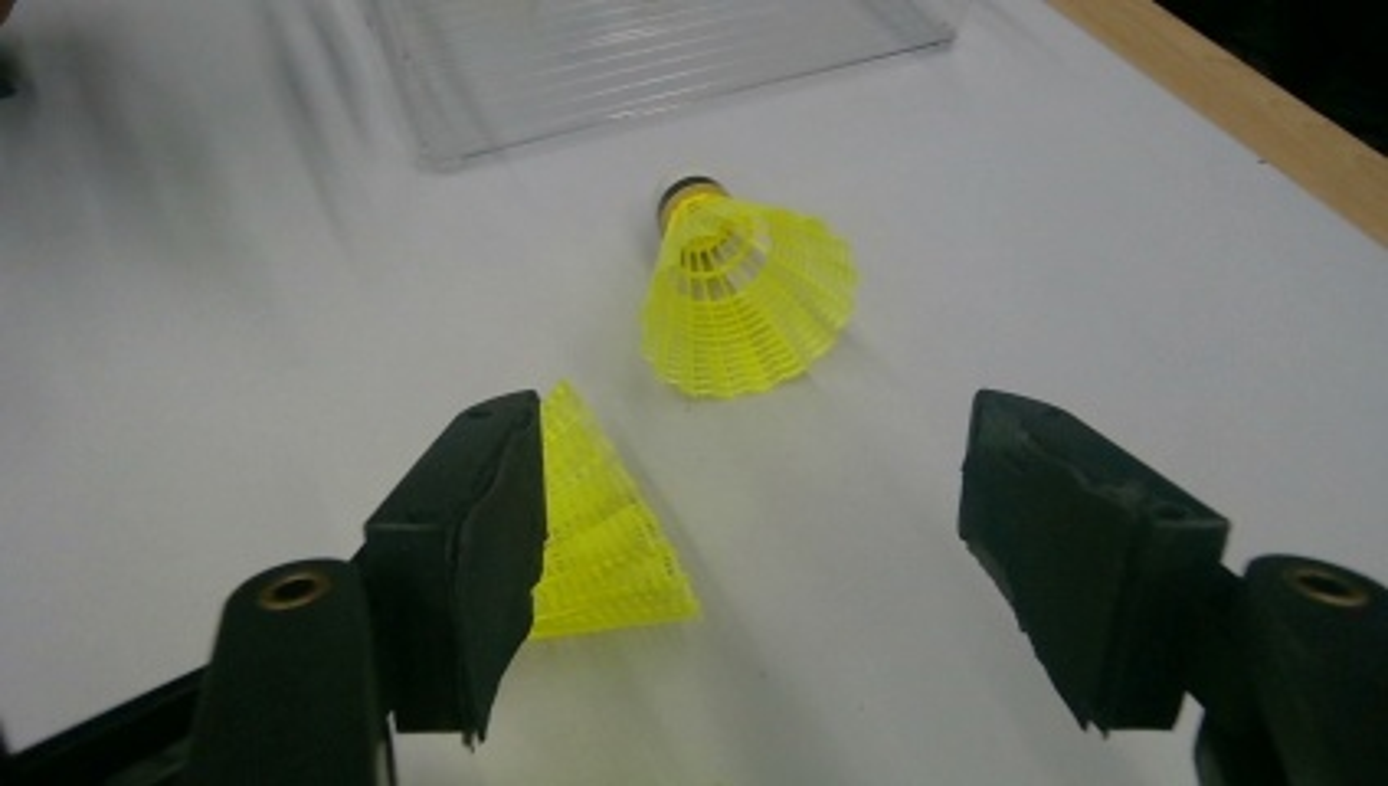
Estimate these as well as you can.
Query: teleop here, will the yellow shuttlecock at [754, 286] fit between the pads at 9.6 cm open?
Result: Yep
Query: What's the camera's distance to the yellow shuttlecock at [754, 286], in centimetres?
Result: 23.5 cm
